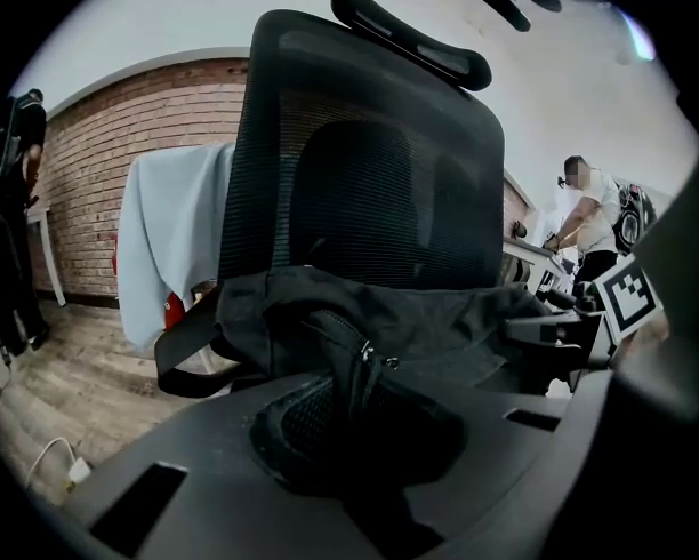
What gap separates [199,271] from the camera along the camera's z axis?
253 millimetres

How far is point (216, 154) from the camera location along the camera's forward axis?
20.6 cm

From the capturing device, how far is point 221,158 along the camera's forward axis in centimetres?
21.2

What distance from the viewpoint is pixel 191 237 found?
219 millimetres

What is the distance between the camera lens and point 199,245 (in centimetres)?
23.5

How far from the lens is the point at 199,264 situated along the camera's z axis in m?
0.248

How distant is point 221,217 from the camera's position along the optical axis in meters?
0.250

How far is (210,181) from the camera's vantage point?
0.706ft

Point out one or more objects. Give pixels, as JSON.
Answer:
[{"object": "brick wall", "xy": [130, 129]}, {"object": "bag", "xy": [438, 325]}, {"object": "chair", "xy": [370, 164]}, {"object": "hanging cloth", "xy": [170, 242]}]
